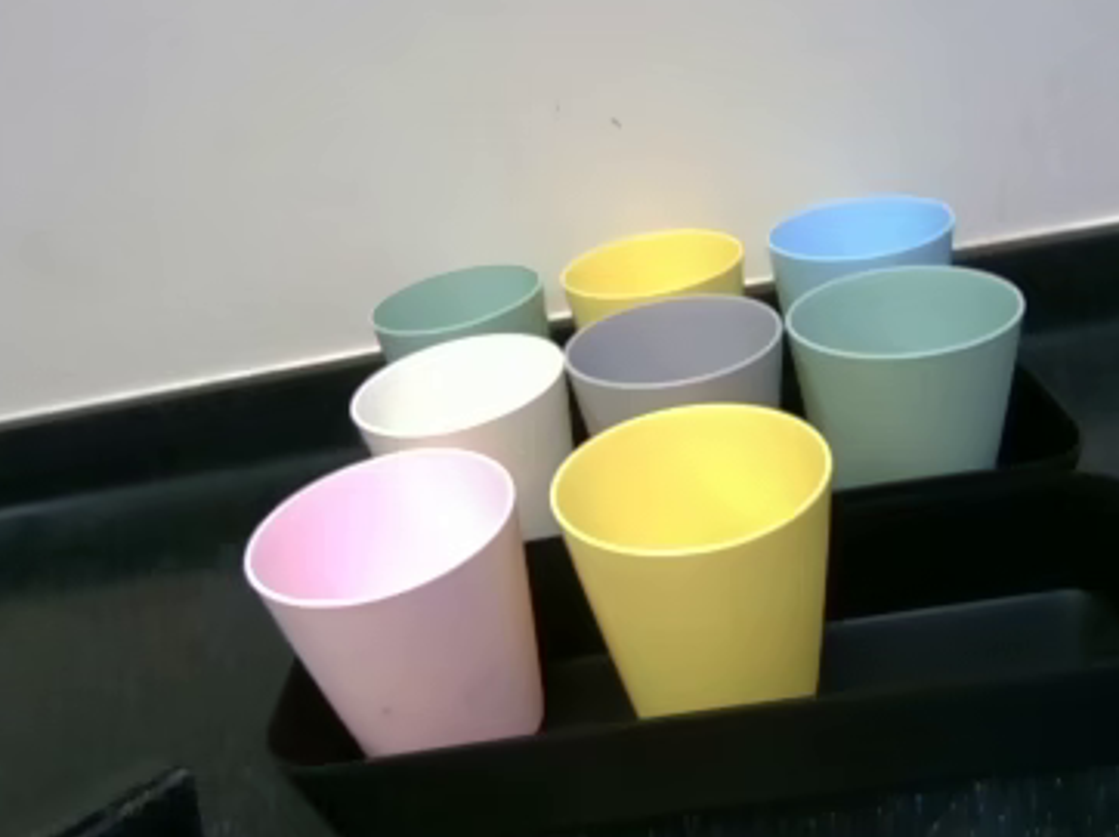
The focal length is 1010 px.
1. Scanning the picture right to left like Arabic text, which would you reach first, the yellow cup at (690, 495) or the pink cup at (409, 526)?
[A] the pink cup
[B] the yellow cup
[B]
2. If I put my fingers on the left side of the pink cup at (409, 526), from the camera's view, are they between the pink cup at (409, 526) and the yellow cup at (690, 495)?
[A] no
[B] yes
[A]
